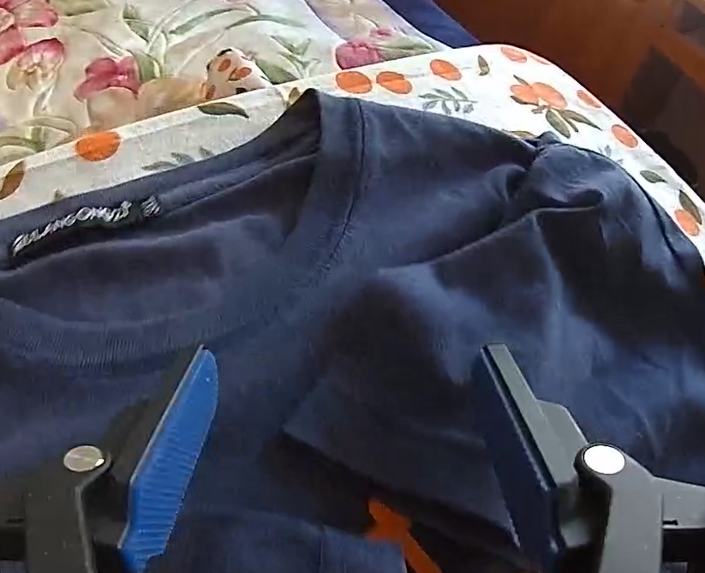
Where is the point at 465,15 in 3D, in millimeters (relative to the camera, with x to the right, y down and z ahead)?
(338, -785, 1382)

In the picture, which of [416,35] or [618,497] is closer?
[618,497]

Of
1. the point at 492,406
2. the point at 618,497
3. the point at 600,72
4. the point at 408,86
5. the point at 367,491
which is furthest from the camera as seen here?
the point at 600,72

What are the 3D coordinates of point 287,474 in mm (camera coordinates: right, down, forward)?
(-19, 56, 150)

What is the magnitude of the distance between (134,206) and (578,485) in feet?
0.569

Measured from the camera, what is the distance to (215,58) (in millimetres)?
621

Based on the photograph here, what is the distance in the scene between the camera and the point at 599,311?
189mm

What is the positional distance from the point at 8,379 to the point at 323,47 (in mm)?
731

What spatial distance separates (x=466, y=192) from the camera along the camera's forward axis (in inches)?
8.65

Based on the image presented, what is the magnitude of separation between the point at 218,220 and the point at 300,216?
3.1 centimetres

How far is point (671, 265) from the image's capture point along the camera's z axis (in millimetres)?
194

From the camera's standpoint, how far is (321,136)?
213 mm

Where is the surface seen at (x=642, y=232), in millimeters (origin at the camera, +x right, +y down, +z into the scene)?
(120, -20, 195)

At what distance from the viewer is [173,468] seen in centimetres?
8.9

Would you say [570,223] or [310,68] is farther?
[310,68]

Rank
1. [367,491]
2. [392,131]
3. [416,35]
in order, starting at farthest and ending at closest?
[416,35]
[392,131]
[367,491]

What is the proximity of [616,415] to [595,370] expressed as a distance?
0.019 meters

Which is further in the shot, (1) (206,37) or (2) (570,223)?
(1) (206,37)

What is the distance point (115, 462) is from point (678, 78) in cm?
161.2

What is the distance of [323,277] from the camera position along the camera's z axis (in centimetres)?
18.9

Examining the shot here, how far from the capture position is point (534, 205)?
0.686 feet

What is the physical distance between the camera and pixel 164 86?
2.032ft

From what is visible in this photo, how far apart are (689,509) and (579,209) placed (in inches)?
5.86
